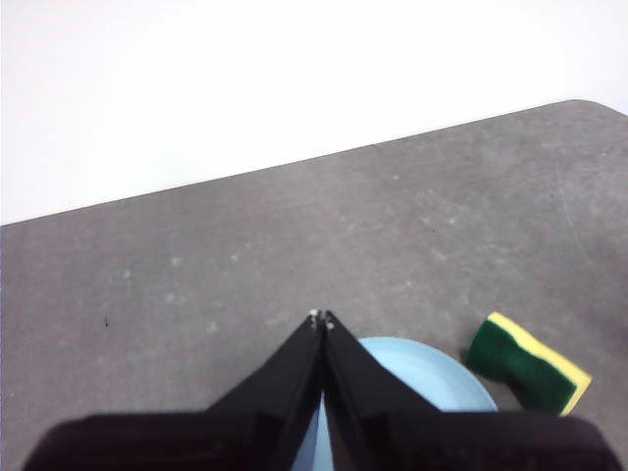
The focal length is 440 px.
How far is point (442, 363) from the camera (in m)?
0.470
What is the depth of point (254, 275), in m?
0.610
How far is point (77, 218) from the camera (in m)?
0.722
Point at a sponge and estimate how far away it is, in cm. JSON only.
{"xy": [529, 364], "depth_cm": 43.5}
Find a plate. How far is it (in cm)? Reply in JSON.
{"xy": [422, 377], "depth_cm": 46.9}
